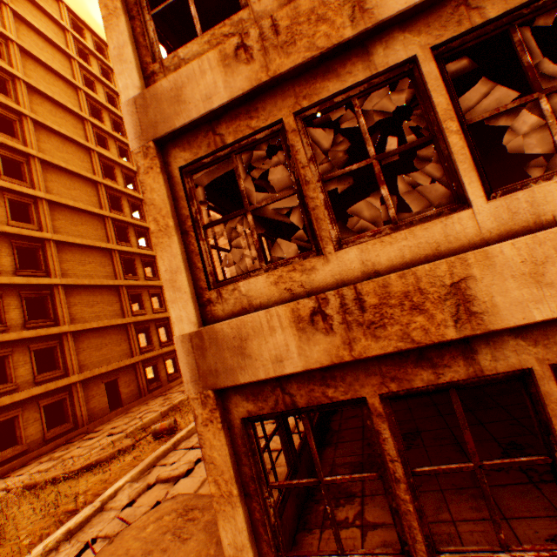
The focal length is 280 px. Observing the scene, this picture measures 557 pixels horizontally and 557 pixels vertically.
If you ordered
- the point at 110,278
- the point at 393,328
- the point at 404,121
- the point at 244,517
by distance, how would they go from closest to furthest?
the point at 393,328, the point at 244,517, the point at 404,121, the point at 110,278

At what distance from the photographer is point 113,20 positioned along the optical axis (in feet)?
11.9

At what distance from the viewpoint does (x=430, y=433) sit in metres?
5.32

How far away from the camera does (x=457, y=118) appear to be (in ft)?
8.50

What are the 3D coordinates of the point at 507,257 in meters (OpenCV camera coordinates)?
(1.89, -0.18, 2.29)

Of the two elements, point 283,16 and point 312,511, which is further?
point 312,511

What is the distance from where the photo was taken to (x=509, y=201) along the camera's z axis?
2.41m

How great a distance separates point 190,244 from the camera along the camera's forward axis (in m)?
3.31

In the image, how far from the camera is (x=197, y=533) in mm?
4262

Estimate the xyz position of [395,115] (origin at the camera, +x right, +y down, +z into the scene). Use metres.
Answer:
(1.97, -2.75, 4.70)

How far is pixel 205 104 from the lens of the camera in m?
3.17

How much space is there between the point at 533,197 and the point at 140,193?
31673mm

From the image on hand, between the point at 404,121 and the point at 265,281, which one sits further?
the point at 404,121

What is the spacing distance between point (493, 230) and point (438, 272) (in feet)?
1.99

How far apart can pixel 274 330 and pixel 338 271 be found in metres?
0.88

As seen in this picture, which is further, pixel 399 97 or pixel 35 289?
pixel 35 289

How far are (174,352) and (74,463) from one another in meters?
16.1

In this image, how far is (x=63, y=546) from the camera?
18.1 feet

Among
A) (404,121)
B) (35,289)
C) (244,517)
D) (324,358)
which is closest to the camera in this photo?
(324,358)

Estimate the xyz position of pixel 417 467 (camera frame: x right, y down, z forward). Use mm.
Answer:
(1311, 1788, 2631)

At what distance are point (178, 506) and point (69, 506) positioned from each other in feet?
13.3

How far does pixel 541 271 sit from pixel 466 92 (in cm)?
398

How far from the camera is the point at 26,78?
1981 cm
